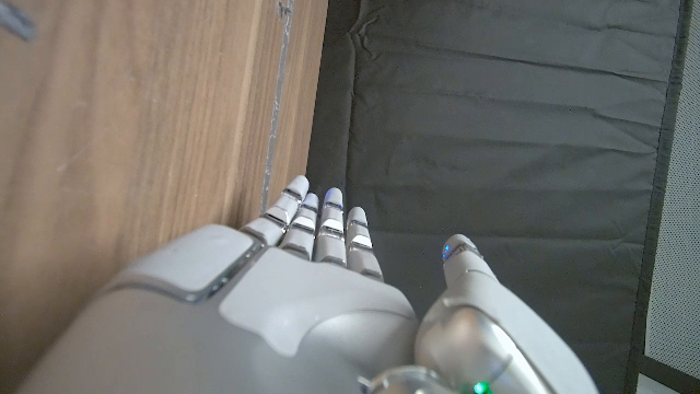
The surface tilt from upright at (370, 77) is 0 degrees.
